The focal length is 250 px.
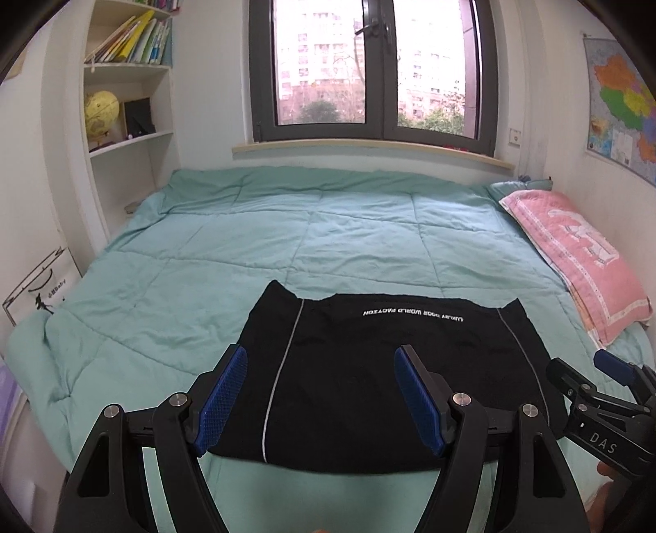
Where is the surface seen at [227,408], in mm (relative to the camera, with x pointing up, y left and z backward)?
(-50, 37, -84)

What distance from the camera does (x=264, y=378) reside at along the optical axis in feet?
0.979

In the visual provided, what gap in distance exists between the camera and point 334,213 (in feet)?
2.821

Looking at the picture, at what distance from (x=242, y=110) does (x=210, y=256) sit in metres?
0.739

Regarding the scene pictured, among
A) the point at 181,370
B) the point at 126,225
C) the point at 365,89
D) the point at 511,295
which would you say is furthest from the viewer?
the point at 365,89

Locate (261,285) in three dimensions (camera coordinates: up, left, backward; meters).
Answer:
(-0.013, 0.140, -0.557)

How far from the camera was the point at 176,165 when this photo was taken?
1068mm

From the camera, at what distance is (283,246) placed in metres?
0.693

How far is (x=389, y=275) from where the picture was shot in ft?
1.972

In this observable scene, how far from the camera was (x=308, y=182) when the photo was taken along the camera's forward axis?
3.326 ft

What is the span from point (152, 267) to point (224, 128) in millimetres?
749

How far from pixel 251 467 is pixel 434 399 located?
11.10 inches

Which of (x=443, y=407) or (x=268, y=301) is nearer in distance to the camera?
(x=443, y=407)

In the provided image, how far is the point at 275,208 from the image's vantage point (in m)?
0.892

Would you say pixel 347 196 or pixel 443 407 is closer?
pixel 443 407

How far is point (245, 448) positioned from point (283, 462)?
0.046 meters

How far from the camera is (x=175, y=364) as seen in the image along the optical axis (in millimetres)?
375
